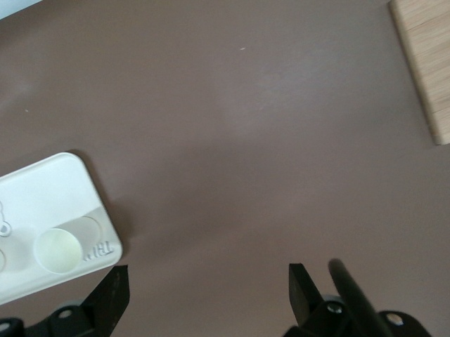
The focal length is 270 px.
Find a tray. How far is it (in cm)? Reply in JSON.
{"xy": [49, 190], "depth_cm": 48.5}
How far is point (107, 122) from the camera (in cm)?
46.2
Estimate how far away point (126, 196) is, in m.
0.484
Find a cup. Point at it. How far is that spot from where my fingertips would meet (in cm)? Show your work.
Where the fingertips would meet: at (208, 268), depth ≈ 16.4 cm
Cup: at (57, 250), depth ≈ 43.7 cm
Forward = object depth − fingertip depth = 43.7 − 16.4 = 27.3 cm
Right of the fingertips ≈ -26.3 cm
Down from the fingertips ≈ 7.2 cm
Total distance = √(forward² + right² + down²) = √(27.3² + (-26.3)² + 7.2²) = 38.6 cm
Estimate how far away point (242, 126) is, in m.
0.453
